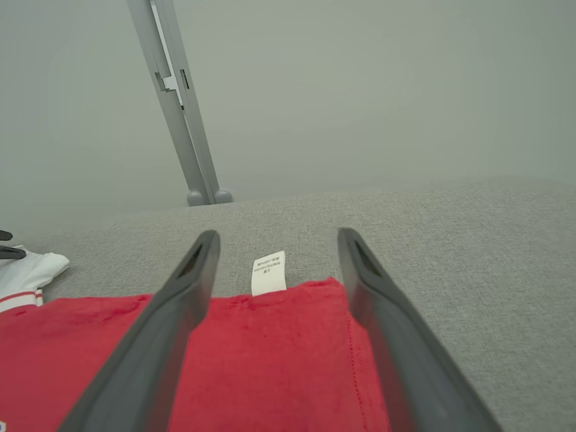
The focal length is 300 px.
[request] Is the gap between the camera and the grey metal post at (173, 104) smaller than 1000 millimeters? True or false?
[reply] true
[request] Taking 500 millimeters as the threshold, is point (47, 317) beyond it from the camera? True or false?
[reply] false
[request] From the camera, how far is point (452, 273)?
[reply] 238 millimeters
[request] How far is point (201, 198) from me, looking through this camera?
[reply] 714 millimeters
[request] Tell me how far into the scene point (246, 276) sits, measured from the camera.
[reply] 251 millimeters
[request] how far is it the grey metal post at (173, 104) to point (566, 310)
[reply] 655 millimeters
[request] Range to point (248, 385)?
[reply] 169 millimeters
